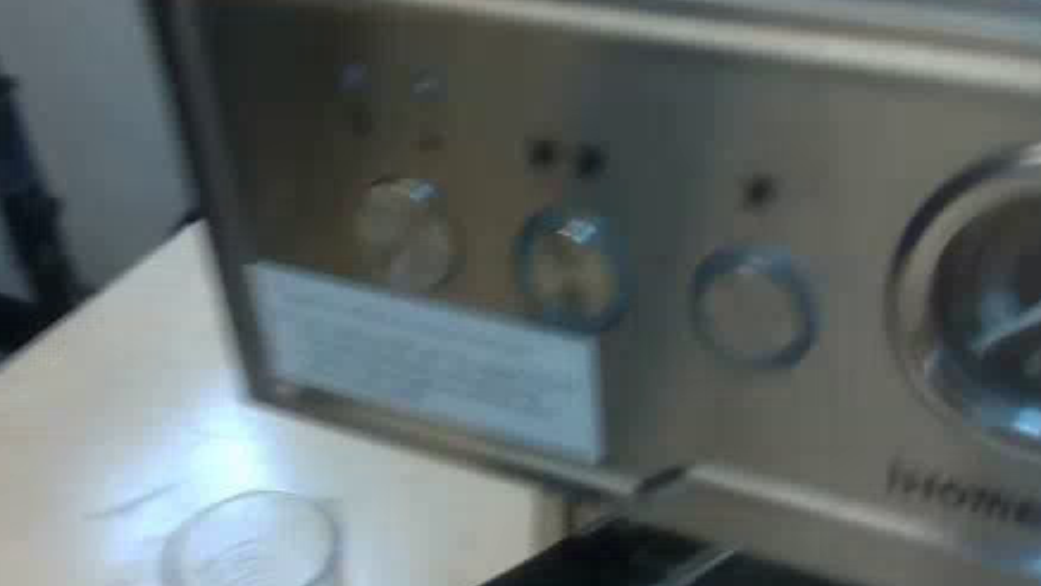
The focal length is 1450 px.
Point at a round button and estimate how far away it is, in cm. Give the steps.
Pixel: (753, 315)
Endpoints: (694, 307), (811, 307)
Span in pixels = 811 - 694 = 117 px
True span: about 1.8 cm
Distance from the camera = focal length * true span / span in pixels = 1450 * 1.8 / 117 = 22.3 cm
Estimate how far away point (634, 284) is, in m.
0.222
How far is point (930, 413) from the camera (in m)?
0.210
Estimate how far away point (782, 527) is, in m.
0.237
